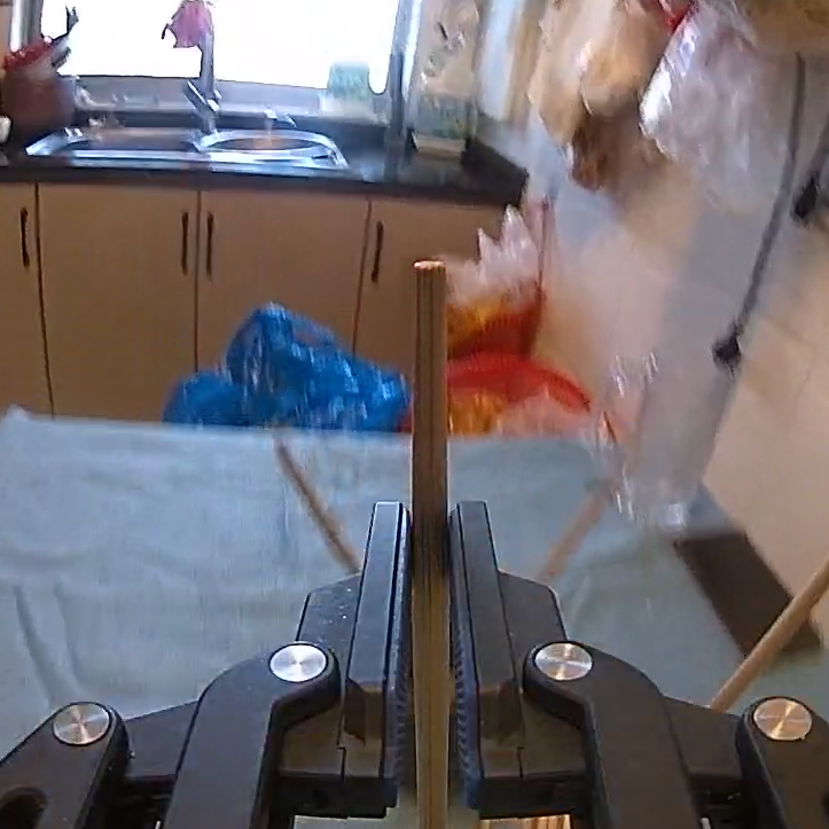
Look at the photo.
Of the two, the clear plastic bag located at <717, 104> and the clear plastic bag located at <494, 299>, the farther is the clear plastic bag located at <494, 299>.
